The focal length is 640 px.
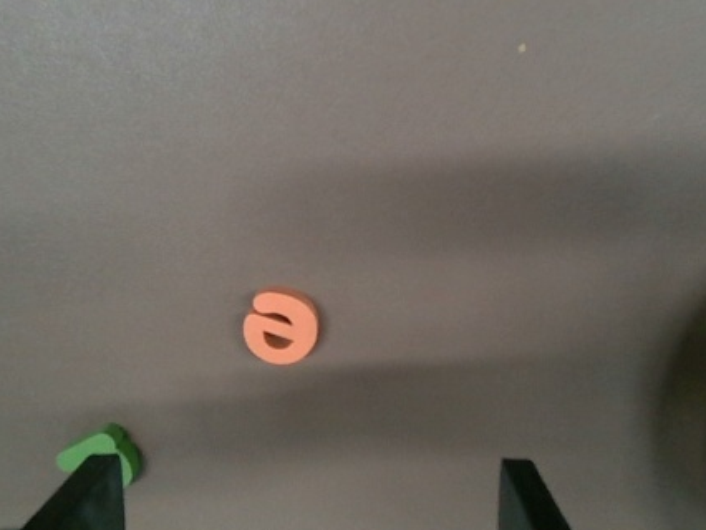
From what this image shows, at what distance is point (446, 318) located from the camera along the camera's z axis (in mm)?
227

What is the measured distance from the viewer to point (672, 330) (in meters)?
0.226

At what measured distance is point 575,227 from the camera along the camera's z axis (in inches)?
8.56

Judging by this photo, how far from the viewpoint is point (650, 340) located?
227 millimetres

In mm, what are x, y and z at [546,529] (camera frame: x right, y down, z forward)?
(35, 48, 118)

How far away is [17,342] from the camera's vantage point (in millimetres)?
232

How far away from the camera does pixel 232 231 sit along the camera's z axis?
0.722 feet

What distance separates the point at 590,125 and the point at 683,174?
0.036 meters

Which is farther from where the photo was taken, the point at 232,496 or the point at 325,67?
the point at 232,496

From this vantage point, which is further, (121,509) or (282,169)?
(282,169)

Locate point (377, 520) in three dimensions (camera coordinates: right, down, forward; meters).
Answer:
(0.009, 0.098, 0.248)

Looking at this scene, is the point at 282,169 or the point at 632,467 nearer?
the point at 282,169

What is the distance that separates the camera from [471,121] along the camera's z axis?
0.209m

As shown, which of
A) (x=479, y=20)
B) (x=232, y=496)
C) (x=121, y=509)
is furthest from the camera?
(x=232, y=496)

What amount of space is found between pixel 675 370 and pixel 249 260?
15.7 centimetres

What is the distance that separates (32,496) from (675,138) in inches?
10.51

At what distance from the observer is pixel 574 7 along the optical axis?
199 mm

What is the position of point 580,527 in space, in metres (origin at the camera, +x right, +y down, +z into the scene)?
(0.087, 0.100, 0.247)

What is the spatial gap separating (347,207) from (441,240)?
3.4 centimetres

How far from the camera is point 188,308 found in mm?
228

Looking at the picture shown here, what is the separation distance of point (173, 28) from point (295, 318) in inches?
4.06

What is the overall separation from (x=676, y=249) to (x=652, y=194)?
0.022 m

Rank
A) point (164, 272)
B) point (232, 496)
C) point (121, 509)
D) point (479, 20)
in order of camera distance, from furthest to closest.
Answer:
point (232, 496), point (164, 272), point (479, 20), point (121, 509)
